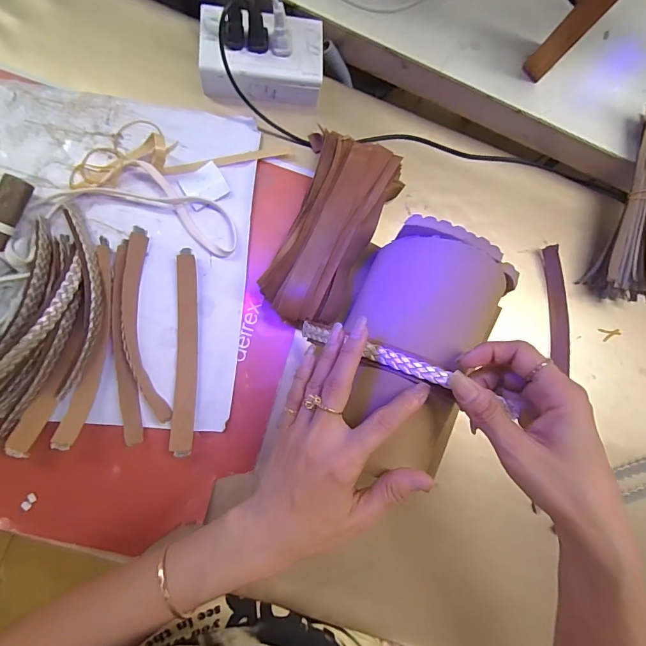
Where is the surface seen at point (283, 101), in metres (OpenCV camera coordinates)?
(-0.042, -0.236, 0.399)

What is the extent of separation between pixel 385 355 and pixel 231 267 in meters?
0.185

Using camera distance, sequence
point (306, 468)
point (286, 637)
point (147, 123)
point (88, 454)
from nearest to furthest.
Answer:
point (306, 468) → point (286, 637) → point (88, 454) → point (147, 123)

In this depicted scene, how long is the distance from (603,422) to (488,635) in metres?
0.250

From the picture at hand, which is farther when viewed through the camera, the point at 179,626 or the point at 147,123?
the point at 147,123

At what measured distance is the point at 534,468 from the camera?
22.1 centimetres

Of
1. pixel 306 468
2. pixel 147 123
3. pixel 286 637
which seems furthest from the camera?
pixel 147 123

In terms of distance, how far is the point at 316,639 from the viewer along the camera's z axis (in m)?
0.310

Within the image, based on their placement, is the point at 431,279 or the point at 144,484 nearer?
the point at 431,279

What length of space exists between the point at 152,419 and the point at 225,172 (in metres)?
0.252

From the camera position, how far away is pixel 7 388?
0.323m

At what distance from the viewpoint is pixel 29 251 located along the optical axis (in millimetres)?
338

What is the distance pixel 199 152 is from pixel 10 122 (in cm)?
17.7

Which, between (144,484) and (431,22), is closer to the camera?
(144,484)

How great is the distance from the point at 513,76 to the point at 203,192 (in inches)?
14.09

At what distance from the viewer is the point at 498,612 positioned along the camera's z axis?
0.366 meters

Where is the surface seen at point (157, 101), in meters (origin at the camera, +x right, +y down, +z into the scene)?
(-0.169, -0.227, 0.384)

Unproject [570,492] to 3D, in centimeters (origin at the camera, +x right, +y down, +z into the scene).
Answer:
(14.2, 9.7, 21.4)

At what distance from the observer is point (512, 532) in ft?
1.215

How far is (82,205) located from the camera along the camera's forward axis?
1.184 feet

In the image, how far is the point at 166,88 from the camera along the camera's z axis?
1.271 feet

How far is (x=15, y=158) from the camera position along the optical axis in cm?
36.0

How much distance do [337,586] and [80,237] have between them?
41.2 cm
